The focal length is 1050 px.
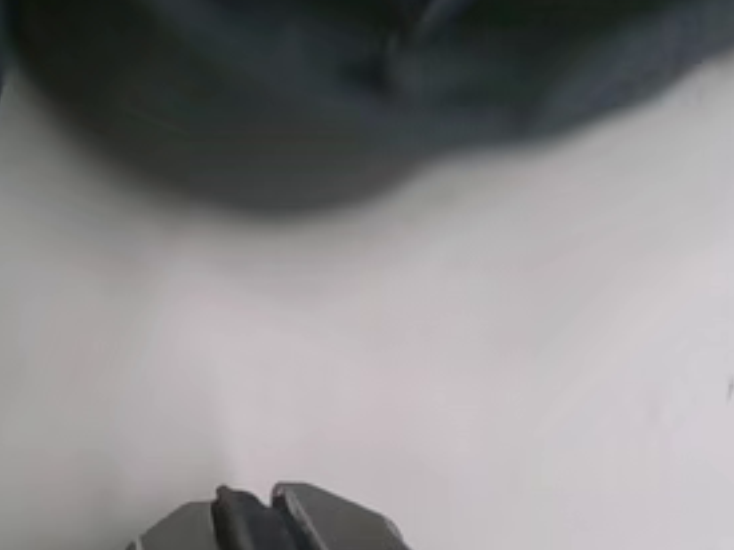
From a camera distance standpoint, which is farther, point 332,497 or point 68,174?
point 68,174

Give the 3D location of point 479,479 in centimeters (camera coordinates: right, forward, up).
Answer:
(1.3, 13.0, -2.5)

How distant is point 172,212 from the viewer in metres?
0.122

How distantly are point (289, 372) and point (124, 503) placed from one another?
26 millimetres

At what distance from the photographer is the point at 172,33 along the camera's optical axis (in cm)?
9.7

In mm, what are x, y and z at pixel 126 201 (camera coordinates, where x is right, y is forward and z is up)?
(-28, 120, 8)

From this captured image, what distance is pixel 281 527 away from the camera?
80mm

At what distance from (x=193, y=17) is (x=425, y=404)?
55 mm

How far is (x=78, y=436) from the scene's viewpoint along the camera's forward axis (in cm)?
10.6

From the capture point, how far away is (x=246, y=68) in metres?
0.103

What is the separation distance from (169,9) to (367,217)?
0.046 meters

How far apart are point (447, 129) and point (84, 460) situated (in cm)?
5.1

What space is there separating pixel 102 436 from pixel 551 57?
0.220 feet

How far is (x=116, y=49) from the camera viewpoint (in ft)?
0.337

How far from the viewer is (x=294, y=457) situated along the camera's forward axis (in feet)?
0.390

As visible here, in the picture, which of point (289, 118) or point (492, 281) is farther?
point (492, 281)

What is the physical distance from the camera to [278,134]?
4.30 inches

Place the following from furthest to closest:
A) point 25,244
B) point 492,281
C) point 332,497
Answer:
point 492,281 → point 25,244 → point 332,497

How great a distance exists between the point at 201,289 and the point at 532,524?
0.050m

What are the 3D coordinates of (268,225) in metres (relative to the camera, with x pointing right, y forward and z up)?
(-0.012, 0.128, 0.006)

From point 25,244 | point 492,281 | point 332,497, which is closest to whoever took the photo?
point 332,497

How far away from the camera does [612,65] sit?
0.425ft
